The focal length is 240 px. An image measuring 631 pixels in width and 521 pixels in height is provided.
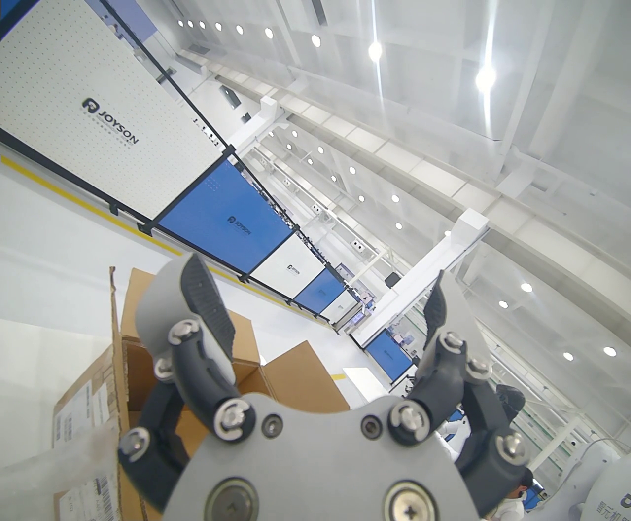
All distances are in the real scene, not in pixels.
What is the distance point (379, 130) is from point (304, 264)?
15.130 feet

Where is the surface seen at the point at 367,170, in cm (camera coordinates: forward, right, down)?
(694.4, 134.1, -264.1)

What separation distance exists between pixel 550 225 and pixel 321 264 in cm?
467.2

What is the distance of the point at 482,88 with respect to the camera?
13.179 feet

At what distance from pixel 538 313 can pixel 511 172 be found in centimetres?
371.0

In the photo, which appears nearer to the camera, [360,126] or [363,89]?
[363,89]

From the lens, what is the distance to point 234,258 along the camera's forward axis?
3.070 metres

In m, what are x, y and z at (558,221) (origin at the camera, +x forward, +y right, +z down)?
(4.390, 4.692, -0.776)

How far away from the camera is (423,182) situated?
579.1 centimetres

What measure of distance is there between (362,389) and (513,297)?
21.605ft

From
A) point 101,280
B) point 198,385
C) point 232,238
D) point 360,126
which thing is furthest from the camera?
point 360,126

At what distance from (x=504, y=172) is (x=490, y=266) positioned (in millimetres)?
2439

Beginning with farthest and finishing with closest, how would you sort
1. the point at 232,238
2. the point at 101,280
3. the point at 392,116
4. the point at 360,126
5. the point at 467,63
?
the point at 360,126
the point at 392,116
the point at 467,63
the point at 232,238
the point at 101,280

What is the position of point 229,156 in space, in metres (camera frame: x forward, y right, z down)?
(2.204, -0.874, -0.990)

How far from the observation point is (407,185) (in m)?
6.418

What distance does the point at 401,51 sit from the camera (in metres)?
4.492

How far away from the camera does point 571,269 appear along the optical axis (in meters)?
4.117

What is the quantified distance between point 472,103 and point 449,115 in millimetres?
495

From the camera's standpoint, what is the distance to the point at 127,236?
1.868m

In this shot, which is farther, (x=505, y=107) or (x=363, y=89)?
(x=363, y=89)

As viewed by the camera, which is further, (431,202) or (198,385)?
(431,202)

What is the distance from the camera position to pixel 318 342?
424.0 cm

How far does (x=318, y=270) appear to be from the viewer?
4.419 m
